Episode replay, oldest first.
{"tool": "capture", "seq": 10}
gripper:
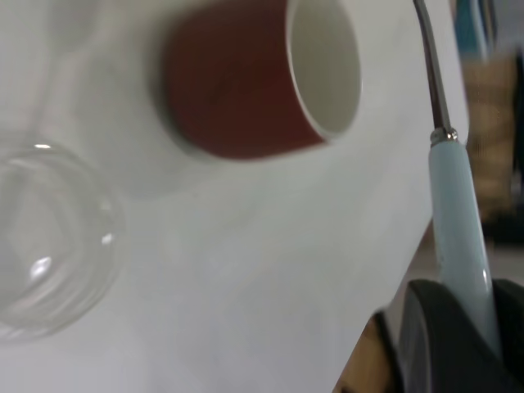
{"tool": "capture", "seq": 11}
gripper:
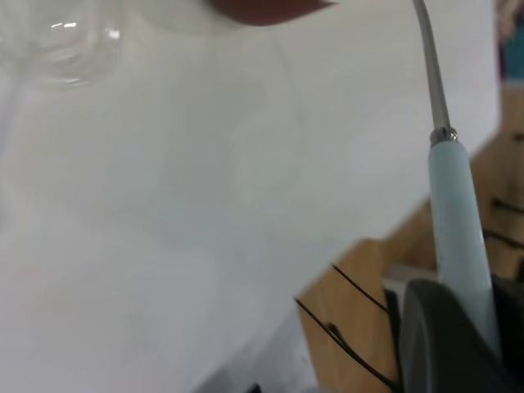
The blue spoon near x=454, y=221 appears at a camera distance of 4.6 inches.
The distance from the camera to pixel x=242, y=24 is 14.9 inches.
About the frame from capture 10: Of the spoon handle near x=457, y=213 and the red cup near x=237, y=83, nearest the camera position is the spoon handle.
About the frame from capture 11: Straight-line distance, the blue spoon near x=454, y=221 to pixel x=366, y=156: 16.3 inches.
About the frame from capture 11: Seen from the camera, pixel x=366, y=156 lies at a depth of 20.7 inches.
